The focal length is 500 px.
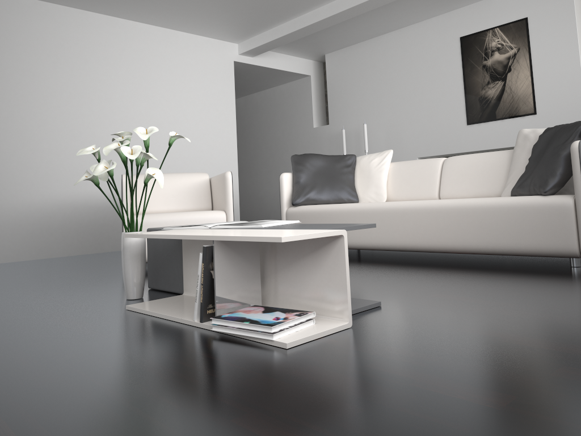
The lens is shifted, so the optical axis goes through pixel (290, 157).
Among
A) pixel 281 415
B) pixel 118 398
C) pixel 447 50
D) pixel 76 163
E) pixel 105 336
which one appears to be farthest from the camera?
pixel 447 50

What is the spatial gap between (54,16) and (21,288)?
313 cm

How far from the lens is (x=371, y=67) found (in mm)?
6559

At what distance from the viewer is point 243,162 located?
28.0ft

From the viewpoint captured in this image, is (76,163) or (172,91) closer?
(76,163)

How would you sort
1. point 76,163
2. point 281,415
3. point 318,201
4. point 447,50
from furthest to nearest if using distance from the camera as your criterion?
point 447,50 → point 76,163 → point 318,201 → point 281,415

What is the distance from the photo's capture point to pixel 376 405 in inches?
39.5

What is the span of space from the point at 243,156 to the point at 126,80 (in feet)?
11.1

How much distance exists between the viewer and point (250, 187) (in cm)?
839

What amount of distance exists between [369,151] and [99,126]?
3.32m

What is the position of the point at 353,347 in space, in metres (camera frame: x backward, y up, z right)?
(-1.40, -0.53, 0.18)

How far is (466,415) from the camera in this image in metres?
0.94

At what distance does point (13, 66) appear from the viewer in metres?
4.68

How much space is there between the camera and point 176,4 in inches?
203

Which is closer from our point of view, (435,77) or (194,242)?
(194,242)

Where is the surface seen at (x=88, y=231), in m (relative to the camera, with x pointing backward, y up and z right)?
(-4.99, -0.74, -2.02)

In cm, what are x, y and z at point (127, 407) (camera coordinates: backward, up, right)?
(-105, -53, -34)

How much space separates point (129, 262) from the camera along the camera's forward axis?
2310mm

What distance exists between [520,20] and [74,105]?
462cm

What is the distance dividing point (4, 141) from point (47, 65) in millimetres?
850

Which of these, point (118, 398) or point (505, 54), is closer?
point (118, 398)

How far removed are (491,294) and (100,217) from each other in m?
4.11

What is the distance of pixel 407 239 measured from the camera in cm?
323
